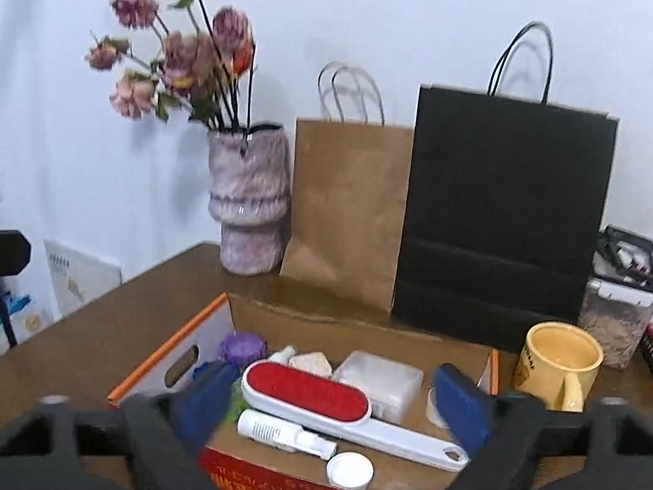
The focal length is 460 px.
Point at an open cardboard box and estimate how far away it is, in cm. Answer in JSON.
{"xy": [331, 326], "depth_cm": 52.1}
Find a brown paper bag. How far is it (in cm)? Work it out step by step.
Location: (343, 208)
Edge pixels: (337, 294), (355, 122)
Apparent span = sqrt((355 - 337)^2 + (294 - 122)^2) = 173 px
True span: about 26.2 cm
Depth = focal length * true span / apparent span = 460 * 26.2 / 173 = 69.7 cm
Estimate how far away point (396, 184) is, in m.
0.624
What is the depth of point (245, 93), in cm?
74.1
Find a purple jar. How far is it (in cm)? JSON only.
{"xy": [243, 347], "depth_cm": 53.4}
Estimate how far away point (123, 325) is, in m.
0.598
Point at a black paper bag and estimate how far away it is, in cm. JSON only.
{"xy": [504, 214], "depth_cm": 52.8}
